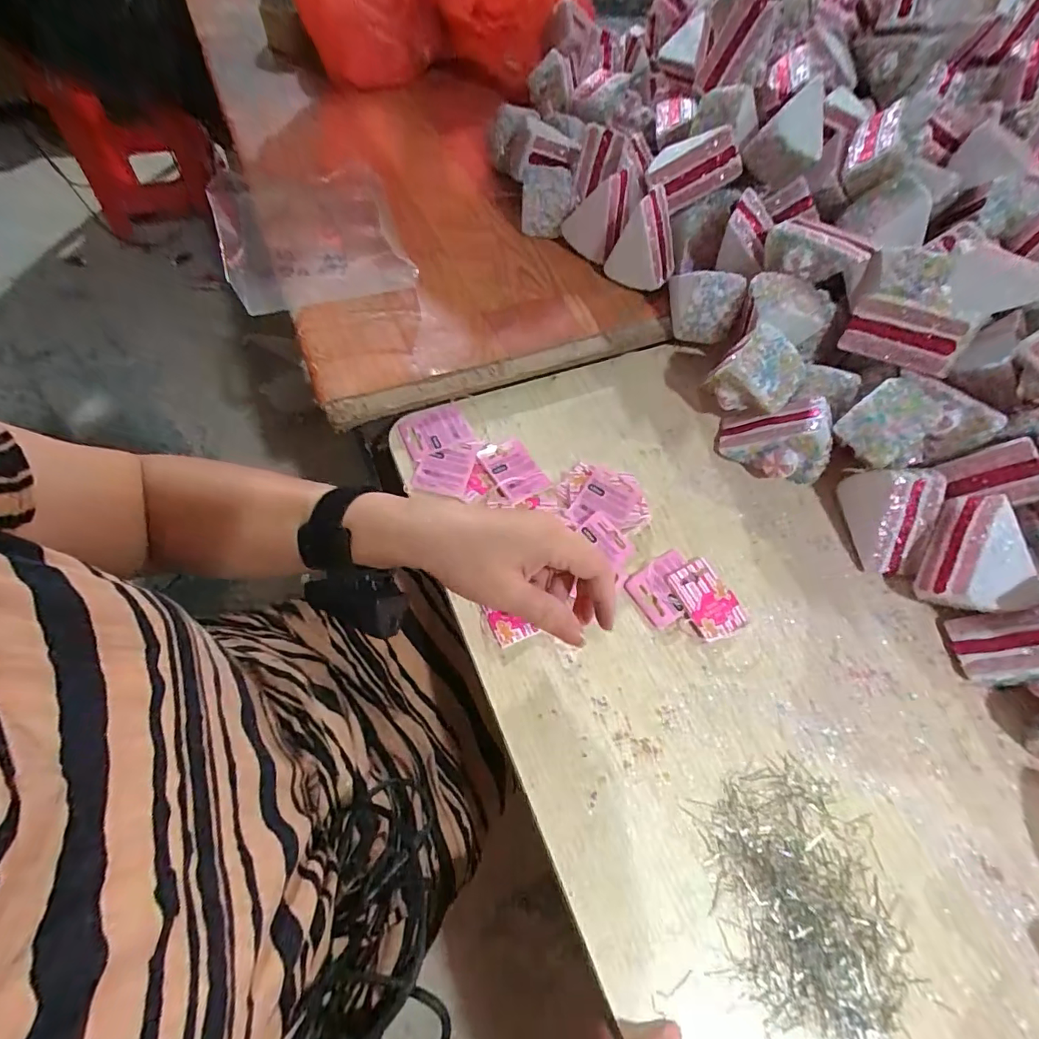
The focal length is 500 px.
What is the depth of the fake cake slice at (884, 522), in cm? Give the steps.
Edges: (836, 493), (945, 493)
Actual size ≈ 9.1 cm
Apparent size = 945 - 836 = 109 px
Depth = focal length * actual size / apparent size = 500 * 9.1 / 109 = 41.7 cm
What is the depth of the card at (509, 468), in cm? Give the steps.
Edges: (491, 444), (537, 505)
Actual size ≈ 6.8 cm
Apparent size = sqrt((537 - 491)^2 + (505 - 444)^2) = 76 px
Depth = focal length * actual size / apparent size = 500 * 6.8 / 76 = 44.7 cm
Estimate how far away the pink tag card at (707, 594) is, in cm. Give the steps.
Edges: (684, 563), (732, 635)
Actual size ≈ 7.0 cm
Apparent size = sqrt((732 - 684)^2 + (635 - 563)^2) = 87 px
Depth = focal length * actual size / apparent size = 500 * 7.0 / 87 = 40.2 cm
